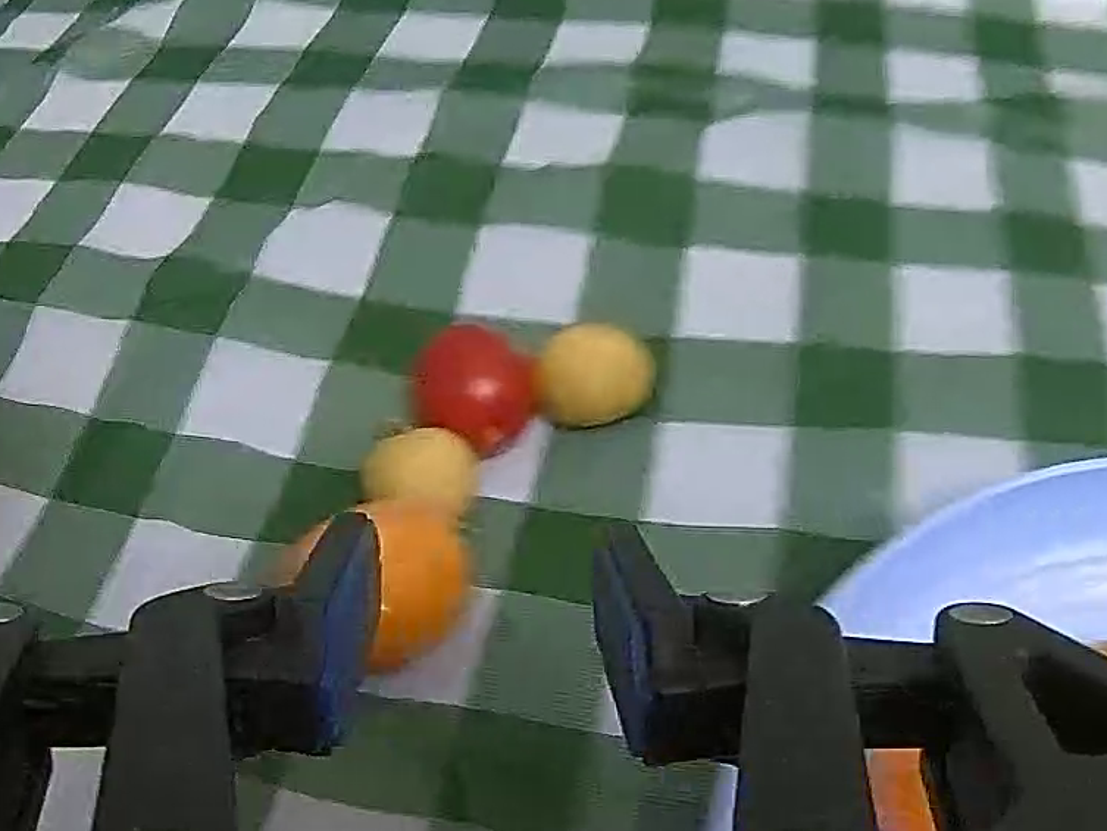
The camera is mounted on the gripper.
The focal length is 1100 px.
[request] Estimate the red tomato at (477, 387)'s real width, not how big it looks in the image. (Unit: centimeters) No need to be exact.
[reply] approx. 3 cm
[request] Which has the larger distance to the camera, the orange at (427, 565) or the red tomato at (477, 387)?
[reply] the red tomato
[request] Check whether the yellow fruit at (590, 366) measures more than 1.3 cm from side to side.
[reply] yes
